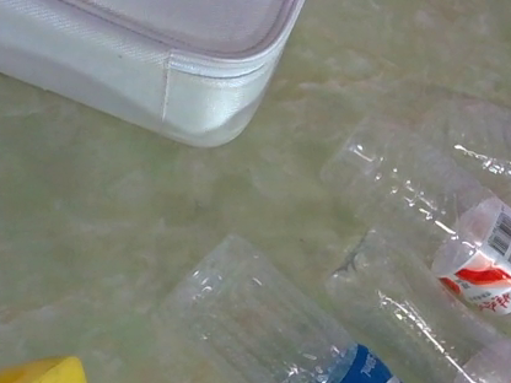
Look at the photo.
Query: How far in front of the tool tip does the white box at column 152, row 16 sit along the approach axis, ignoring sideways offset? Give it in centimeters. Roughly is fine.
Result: 19
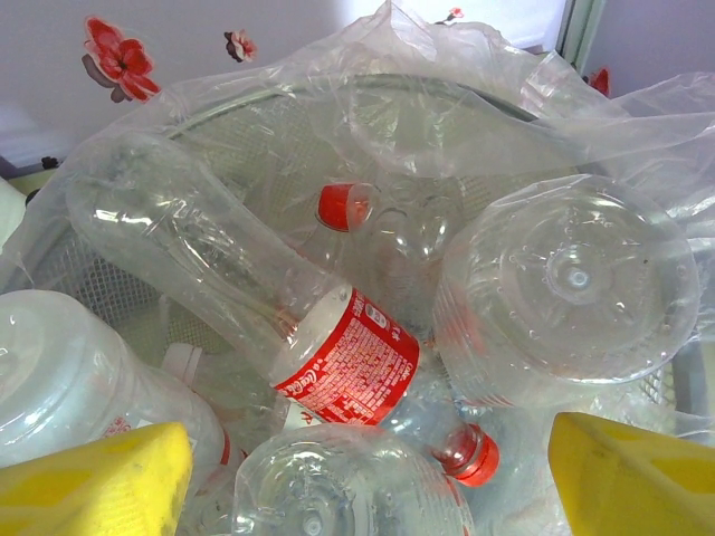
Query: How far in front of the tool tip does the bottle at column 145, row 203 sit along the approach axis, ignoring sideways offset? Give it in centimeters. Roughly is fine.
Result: 11
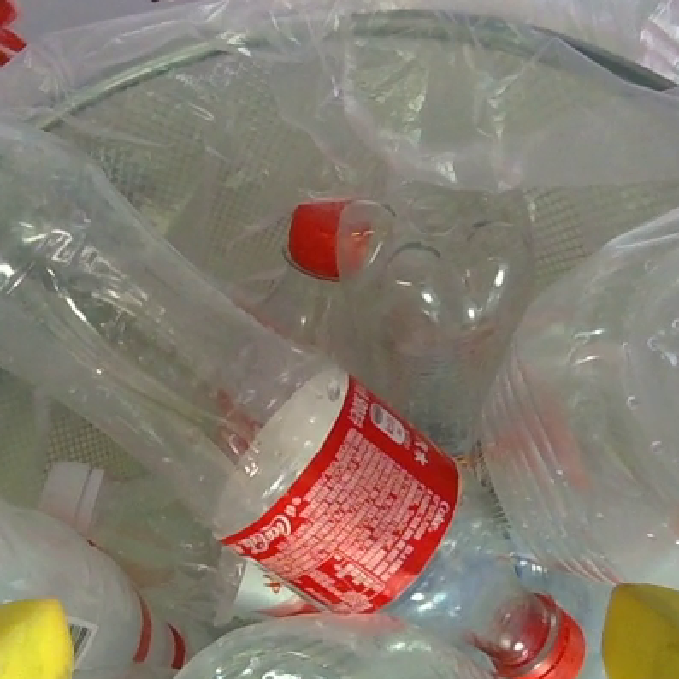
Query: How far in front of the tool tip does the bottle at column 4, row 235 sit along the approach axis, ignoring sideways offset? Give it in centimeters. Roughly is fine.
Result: 11
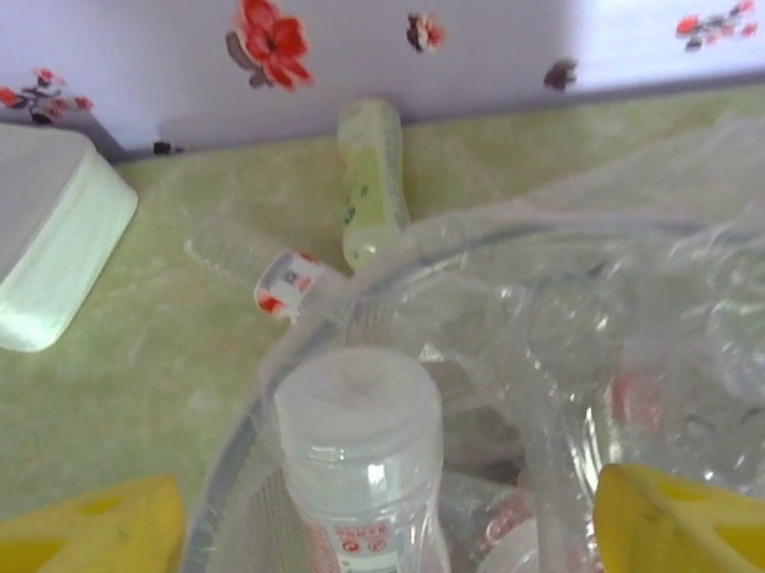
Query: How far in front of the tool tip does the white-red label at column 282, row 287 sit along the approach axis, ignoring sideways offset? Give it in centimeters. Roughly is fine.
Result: 37
